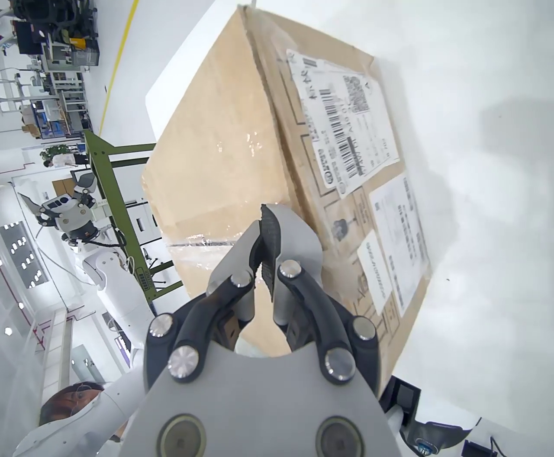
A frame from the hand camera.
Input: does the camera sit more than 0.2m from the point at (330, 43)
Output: nope
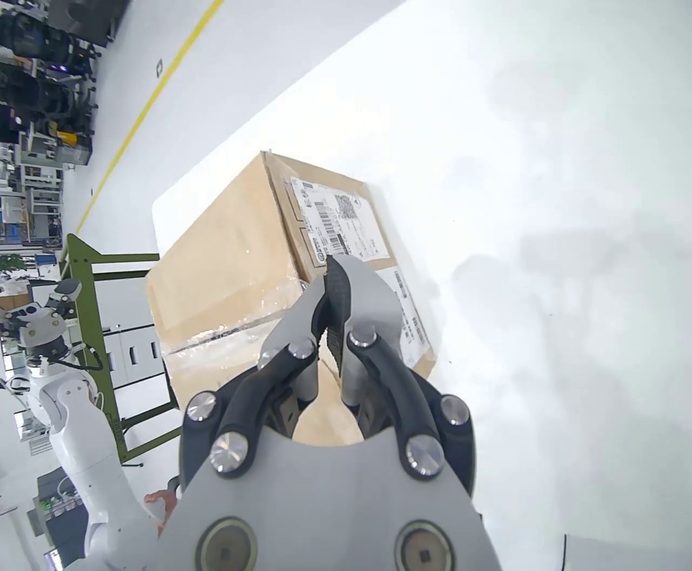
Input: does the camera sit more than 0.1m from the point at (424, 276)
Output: yep
